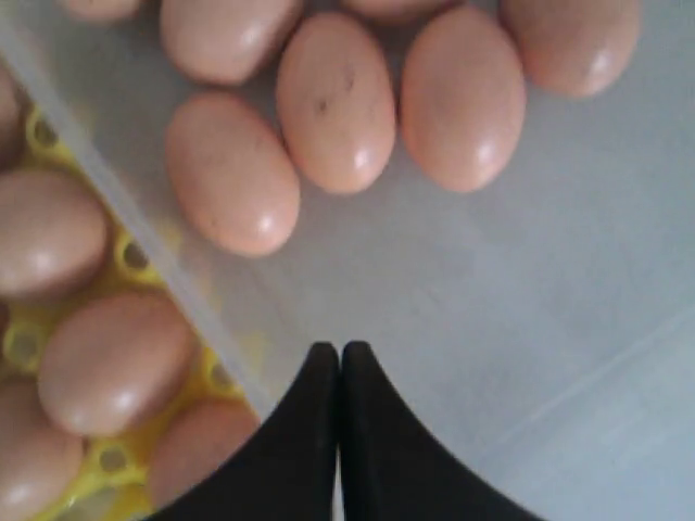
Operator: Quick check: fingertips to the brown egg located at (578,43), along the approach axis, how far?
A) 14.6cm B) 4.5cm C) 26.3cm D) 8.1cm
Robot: D)
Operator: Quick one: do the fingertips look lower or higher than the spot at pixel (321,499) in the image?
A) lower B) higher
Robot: B)
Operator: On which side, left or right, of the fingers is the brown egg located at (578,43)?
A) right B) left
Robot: A)
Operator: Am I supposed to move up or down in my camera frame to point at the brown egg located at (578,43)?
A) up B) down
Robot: A)
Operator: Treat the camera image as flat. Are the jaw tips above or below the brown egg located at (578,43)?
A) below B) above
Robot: A)
